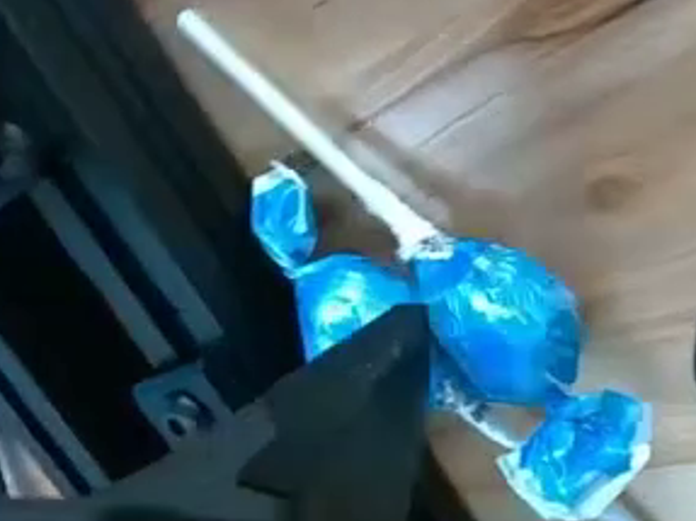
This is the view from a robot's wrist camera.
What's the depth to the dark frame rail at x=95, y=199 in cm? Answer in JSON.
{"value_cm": 12.5}
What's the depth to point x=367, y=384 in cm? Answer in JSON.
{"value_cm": 7.9}
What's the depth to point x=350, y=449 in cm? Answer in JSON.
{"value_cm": 6.9}
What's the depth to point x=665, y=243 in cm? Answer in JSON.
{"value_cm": 9.6}
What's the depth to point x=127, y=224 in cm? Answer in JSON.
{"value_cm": 12.4}
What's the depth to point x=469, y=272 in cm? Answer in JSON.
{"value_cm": 9.6}
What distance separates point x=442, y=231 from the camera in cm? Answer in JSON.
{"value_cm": 11.3}
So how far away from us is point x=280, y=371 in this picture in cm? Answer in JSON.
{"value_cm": 12.9}
